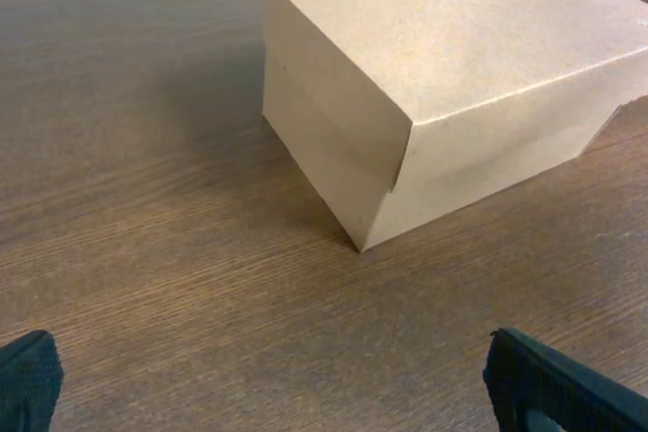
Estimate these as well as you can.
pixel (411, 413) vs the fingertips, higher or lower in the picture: lower
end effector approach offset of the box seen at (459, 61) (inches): 5.6
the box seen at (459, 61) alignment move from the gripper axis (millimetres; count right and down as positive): 86, -39
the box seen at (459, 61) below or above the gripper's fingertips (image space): above
